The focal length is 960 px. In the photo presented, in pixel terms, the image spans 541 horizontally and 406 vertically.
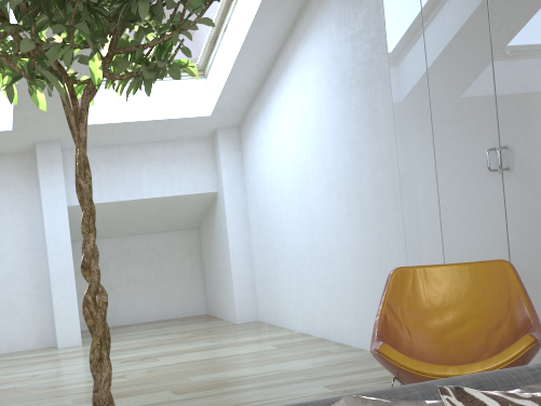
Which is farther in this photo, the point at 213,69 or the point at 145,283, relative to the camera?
the point at 145,283

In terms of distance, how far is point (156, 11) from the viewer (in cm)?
211

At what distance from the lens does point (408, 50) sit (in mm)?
5466

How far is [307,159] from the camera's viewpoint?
7.03m

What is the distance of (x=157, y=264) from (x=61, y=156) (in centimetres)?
172

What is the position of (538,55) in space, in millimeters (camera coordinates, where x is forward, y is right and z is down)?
(4333, 1184, -650)

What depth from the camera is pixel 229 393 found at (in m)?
5.35

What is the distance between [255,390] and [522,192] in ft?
6.13

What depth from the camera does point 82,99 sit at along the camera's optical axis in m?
2.05

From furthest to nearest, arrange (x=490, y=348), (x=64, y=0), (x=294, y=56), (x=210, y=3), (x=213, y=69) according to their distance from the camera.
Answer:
(x=213, y=69)
(x=294, y=56)
(x=490, y=348)
(x=210, y=3)
(x=64, y=0)

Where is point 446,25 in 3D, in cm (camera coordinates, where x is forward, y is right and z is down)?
(506, 91, -92)

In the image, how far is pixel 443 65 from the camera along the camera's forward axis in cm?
512

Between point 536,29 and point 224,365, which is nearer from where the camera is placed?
point 536,29

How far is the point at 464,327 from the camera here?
4045mm

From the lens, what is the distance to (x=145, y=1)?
1872 mm

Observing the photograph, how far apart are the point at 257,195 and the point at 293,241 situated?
826 mm

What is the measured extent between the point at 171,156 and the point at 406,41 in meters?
3.37

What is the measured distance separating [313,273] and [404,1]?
2377 mm

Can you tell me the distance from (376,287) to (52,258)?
9.90 feet

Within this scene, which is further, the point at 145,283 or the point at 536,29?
the point at 145,283

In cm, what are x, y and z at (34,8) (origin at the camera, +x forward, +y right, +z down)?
(201, -50, -41)

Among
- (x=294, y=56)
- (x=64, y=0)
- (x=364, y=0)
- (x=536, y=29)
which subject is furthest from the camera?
(x=294, y=56)

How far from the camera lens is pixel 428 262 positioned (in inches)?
215
